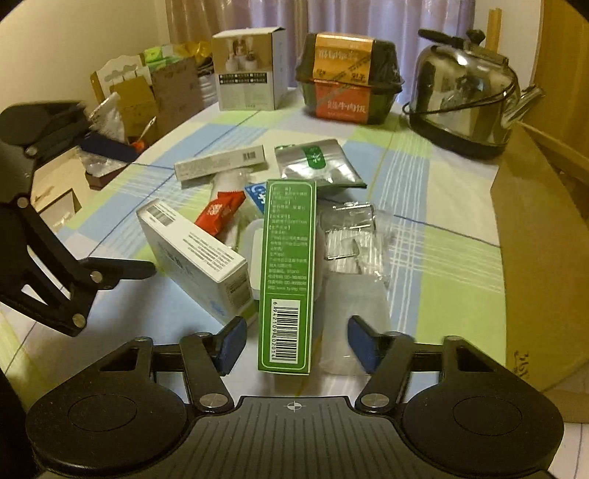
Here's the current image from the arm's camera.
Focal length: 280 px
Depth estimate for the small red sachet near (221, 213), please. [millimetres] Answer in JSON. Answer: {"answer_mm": 261}
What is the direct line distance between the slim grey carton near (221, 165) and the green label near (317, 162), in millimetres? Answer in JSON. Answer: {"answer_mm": 150}
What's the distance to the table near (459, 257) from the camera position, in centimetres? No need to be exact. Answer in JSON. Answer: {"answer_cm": 26}
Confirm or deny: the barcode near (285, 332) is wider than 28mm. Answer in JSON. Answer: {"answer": false}
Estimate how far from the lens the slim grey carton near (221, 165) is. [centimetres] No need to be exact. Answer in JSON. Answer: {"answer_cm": 35}
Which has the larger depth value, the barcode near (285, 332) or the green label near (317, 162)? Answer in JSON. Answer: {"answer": "green label"}
